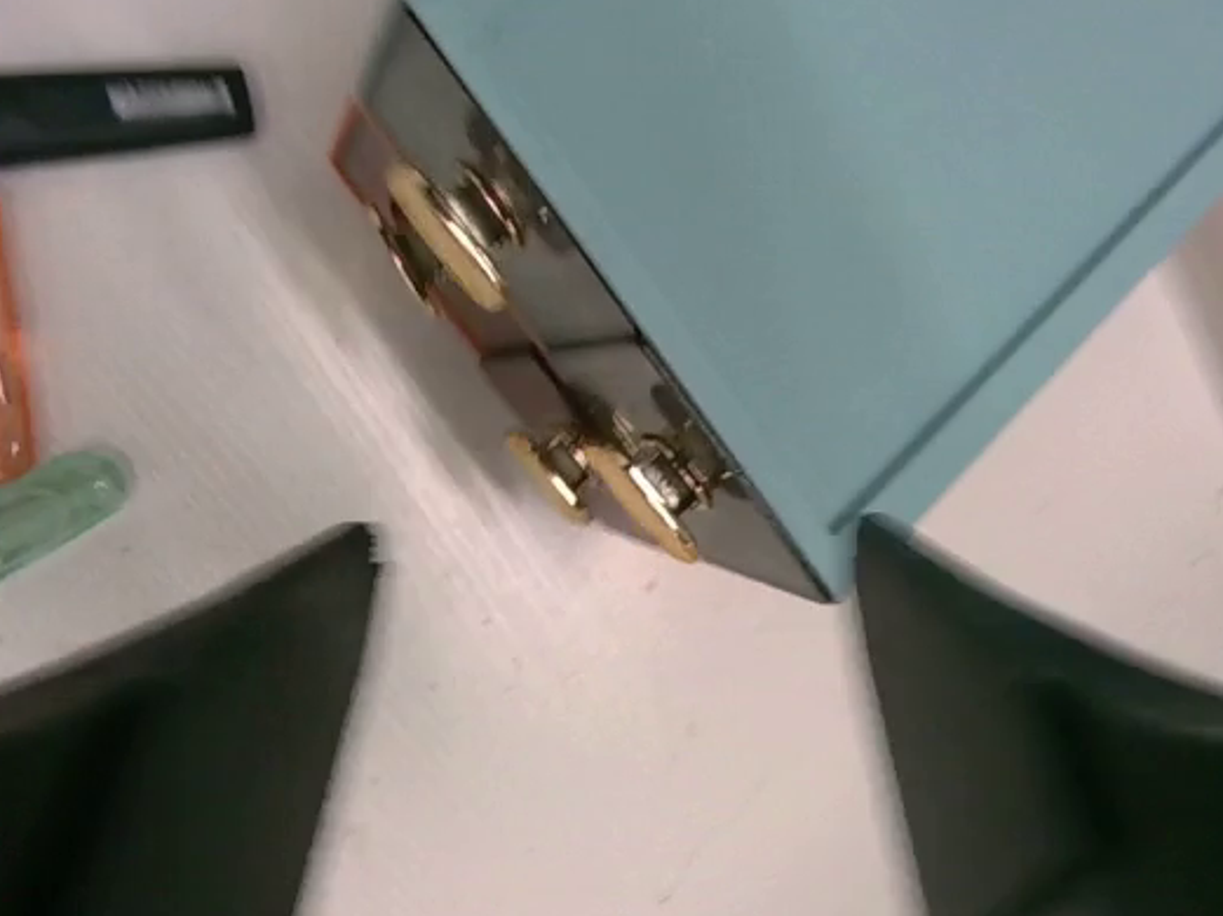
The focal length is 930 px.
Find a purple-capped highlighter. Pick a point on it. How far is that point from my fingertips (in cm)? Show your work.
Where the fingertips would meet: at (612, 540), depth ≈ 14.9 cm
Purple-capped highlighter: at (1, 118), depth ≈ 25.7 cm
Forward = object depth - fingertip depth = 25.7 - 14.9 = 10.8 cm
Right of the fingertips ≈ -17.6 cm
Down from the fingertips ≈ -10.4 cm
Distance = sqrt(forward^2 + right^2 + down^2) = sqrt(10.8^2 + (-17.6)^2 + (-10.4)^2) = 23.1 cm
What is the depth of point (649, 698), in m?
0.36
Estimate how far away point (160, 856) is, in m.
0.08
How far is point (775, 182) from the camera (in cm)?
21.0
